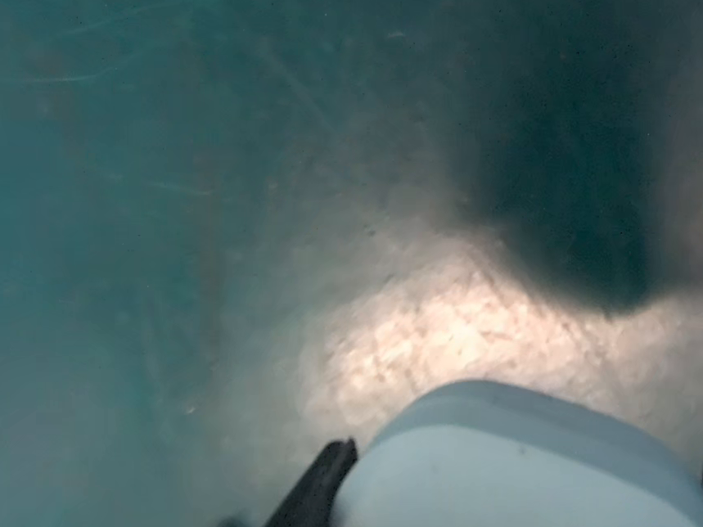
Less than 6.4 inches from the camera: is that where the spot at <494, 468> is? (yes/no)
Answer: yes
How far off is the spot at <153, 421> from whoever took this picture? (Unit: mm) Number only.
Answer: 190
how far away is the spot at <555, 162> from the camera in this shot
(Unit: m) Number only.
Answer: 0.111
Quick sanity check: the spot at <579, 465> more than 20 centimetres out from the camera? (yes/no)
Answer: no
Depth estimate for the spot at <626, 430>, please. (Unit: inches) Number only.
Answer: 3.0
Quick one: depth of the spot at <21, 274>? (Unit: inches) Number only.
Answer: 7.3
